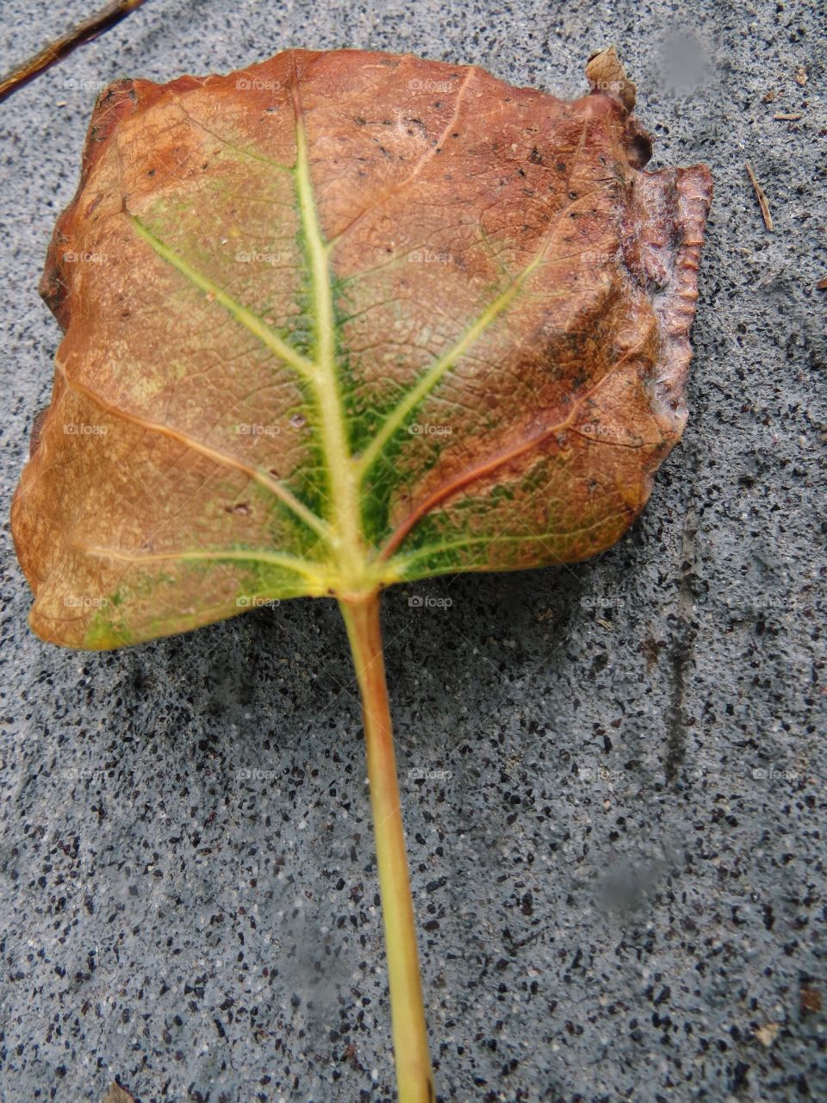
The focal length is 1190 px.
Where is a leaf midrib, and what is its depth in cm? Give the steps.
Position in the image: (326, 378)
Endpoints: (295, 78), (374, 586)
Size in pixels = √((374 - 295)² + (586 - 78)²) = 514 px
Actual size ≈ 6.1 cm
Depth = focal length × actual size / size in pixels = 1190 × 6.1 / 514 = 14.1 cm
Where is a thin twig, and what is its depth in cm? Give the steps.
Position in the image: (761, 197)
Endpoints: (747, 161), (771, 229)
Size in pixels = √((771 - 747)² + (229 - 161)²) = 72 px
Actual size ≈ 1.1 cm
Depth = focal length × actual size / size in pixels = 1190 × 1.1 / 72 = 18.2 cm
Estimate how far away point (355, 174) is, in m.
0.142
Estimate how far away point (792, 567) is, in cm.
16.9
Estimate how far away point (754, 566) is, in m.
0.170
